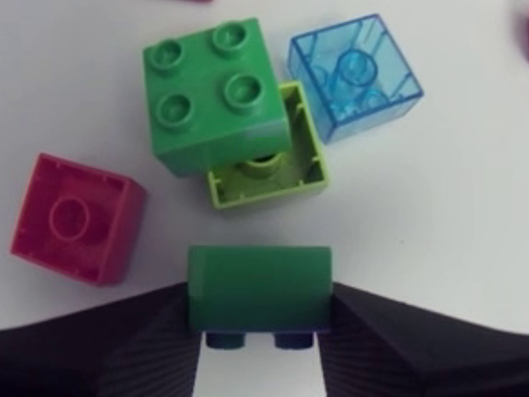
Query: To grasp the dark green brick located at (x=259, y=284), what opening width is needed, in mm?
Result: Approximately 21 millimetres.
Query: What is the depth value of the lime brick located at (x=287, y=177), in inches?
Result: About 4.5 inches from the camera.
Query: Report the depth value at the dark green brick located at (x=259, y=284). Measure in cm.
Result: Roughly 9.5 centimetres from the viewpoint.
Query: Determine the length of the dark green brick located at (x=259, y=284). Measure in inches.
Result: Approximately 1.3 inches.
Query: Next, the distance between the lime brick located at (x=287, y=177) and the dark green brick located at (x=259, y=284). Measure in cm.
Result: It's about 3.3 centimetres.
